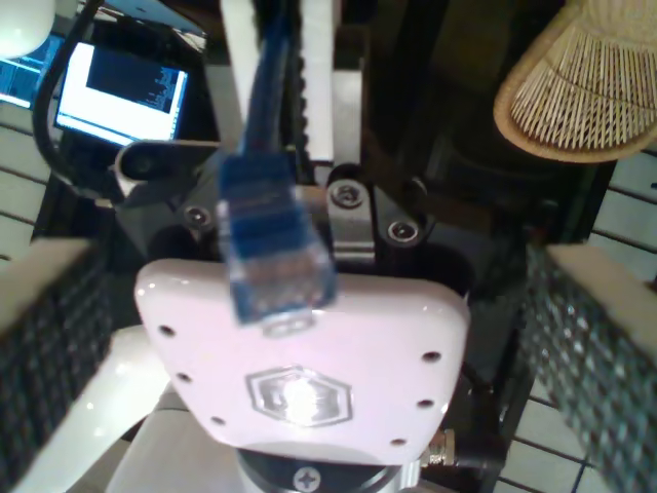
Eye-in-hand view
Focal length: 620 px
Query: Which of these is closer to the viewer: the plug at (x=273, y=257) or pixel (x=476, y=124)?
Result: the plug at (x=273, y=257)
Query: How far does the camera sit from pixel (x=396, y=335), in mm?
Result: 193 millimeters
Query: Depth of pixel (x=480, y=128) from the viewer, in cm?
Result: 260.5 centimeters
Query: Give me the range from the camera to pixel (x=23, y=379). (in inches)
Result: 3.7 inches
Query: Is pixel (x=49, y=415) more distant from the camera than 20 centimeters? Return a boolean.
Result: false
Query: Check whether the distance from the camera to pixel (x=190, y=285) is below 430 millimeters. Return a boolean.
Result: true
